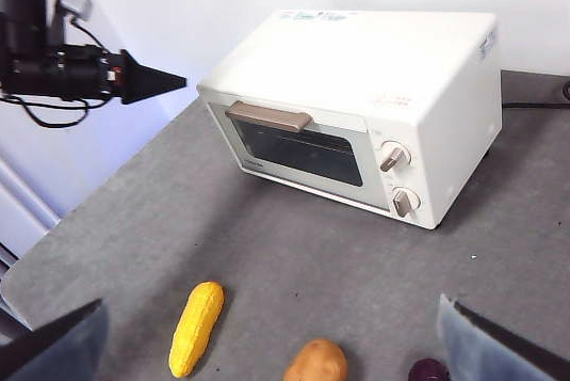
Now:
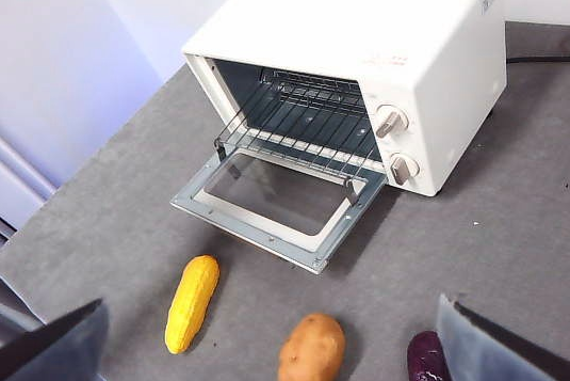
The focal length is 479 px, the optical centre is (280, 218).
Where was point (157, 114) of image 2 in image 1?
[166, 147]
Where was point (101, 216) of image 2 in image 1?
[108, 242]
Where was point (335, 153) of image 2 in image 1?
[339, 187]
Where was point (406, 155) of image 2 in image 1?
[408, 189]
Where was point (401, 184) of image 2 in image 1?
[402, 216]
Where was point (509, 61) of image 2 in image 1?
[505, 106]
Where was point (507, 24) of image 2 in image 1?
[502, 72]
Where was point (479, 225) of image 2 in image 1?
[477, 259]
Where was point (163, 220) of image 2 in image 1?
[169, 247]
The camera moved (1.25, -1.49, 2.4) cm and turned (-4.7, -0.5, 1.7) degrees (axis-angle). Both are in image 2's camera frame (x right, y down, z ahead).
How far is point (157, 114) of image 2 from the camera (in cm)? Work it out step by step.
Match in image 1: (166, 147)
Lens distortion: small
Corrected for the turn = (166, 147) rotated by (4.7, 0.5, -1.7) degrees = (166, 110)
Parallax in x = 166 - 157 = 9 px, too small to triangulate
Depth by eye: about 97.4 cm
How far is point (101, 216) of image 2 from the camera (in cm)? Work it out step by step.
Match in image 1: (108, 242)
Lens distortion: small
Corrected for the turn = (108, 242) rotated by (4.7, 0.5, -1.7) degrees = (113, 208)
Parallax in x = 113 - 101 = 12 px
Pixels from centre = 113 - 280 = -167 px
Depth = (focal length * move right - pixels from centre * move ahead) / parallax = (479 * 1.25 - (-167) * 2.4) / 12 = (598.75 - (-400.8)) / 12 = 999.55 / 12 = 83.3 cm
